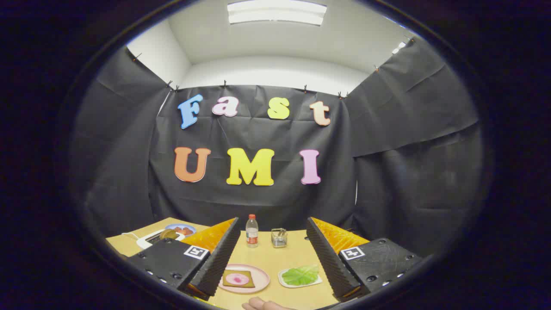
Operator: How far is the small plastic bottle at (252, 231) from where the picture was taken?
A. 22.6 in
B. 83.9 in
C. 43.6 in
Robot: A.
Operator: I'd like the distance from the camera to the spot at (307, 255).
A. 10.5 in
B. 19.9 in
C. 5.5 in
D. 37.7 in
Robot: B.
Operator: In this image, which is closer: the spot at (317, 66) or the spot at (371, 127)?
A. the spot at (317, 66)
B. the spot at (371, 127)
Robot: B.
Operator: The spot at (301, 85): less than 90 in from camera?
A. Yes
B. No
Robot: A.
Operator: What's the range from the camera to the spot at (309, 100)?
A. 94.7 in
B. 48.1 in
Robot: B.
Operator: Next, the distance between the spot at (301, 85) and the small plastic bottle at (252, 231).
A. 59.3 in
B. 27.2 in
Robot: A.
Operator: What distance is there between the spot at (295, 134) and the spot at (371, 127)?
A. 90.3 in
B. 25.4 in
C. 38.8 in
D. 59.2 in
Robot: B.
